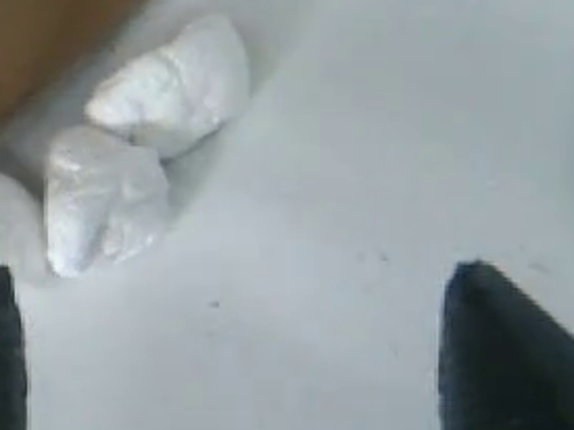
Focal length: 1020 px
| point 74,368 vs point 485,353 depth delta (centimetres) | 5.6 |
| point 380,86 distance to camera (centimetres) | 16.9 |
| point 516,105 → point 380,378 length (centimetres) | 4.8 |
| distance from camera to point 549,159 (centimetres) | 16.1 |
